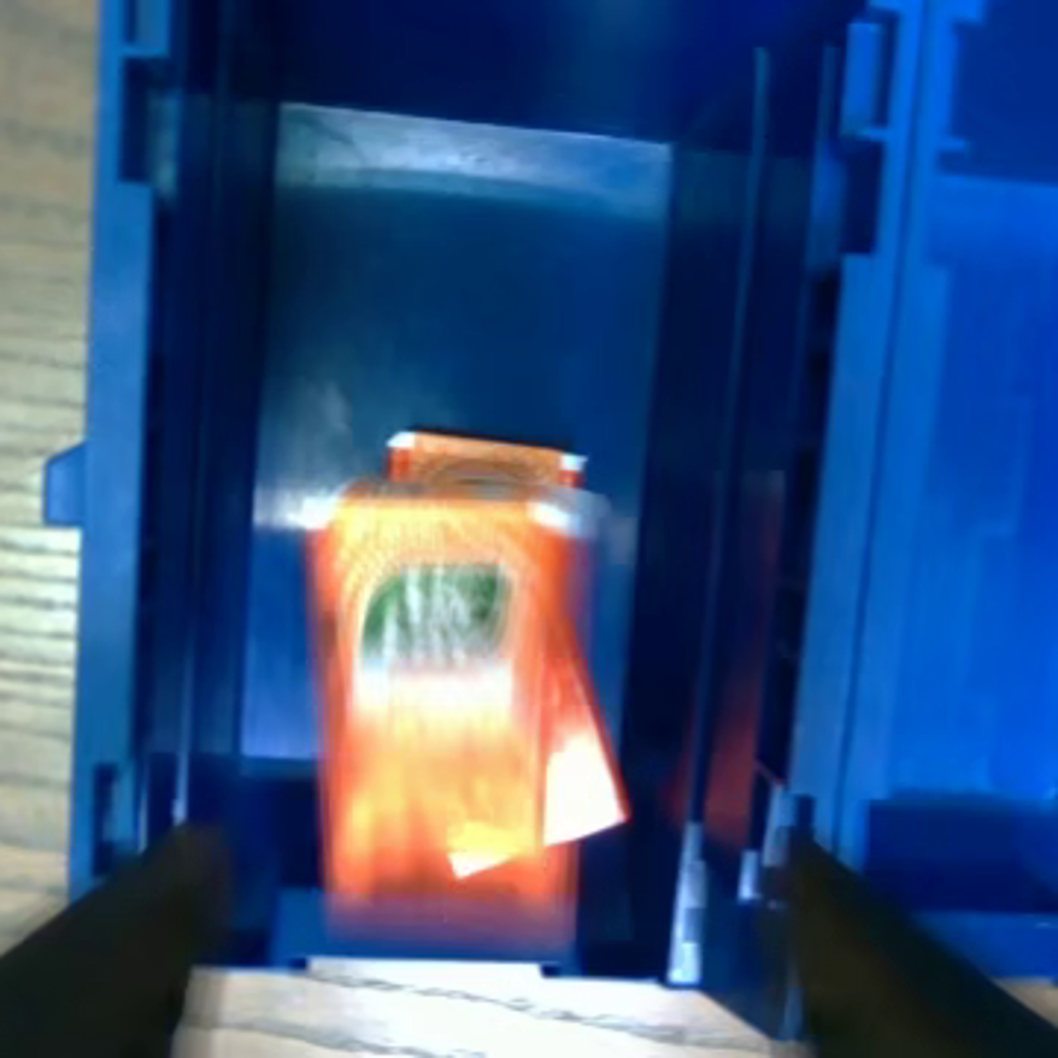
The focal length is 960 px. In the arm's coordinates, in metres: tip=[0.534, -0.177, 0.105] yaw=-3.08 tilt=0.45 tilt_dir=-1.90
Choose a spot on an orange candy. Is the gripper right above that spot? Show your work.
Orange candy: at (448, 706)
Where the gripper would land: (435, 740)
Gap right in the picture ≈ 0.001 m
Gap up in the picture ≈ 0.006 m
Picture right, in the arm's axes = (cos(yaw), sin(yaw)) = (cos(-3.08), sin(-3.08)) = (-0.998, -0.062)
Picture up, in the arm's axes = (-sin(yaw), cos(yaw)) = (0.062, -0.998)
Move = gap right × picture right + gap up × picture up = 0.001 × (-0.998, -0.062) + 0.006 × (0.062, -0.998) = (-0.001, -0.006) m
Goal = tip + move = (0.534, -0.177) + (-0.001, -0.006) = (0.533, -0.183) m
Distance to move = √((-0.001)² + (-0.006)²) = 0.006 m
Lined up (within 0.02 m)? 0.006 < 0.02, so yes
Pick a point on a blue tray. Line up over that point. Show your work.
Blue tray: at (142, 442)
Where the gripper would land: (435, 740)
Gap right in the picture ≈ -0.036 m
Gap up in the picture ≈ 0.045 m
Picture right, in the arm's axes = (cos(yaw), sin(yaw)) = (cos(-3.08), sin(-3.08)) = (-0.998, -0.062)
Picture up, in the arm's axes = (-sin(yaw), cos(yaw)) = (0.062, -0.998)
Move = gap right × picture right + gap up × picture up = -0.036 × (-0.998, -0.062) + 0.045 × (0.062, -0.998) = (0.039, -0.043) m
Goal = tip + move = (0.534, -0.177) + (0.039, -0.043) = (0.573, -0.220) m
Distance to move = √(0.039² + (-0.043)²) = 0.058 m
Already lined up (within 0.02 m)? 0.058 ≥ 0.02, so no
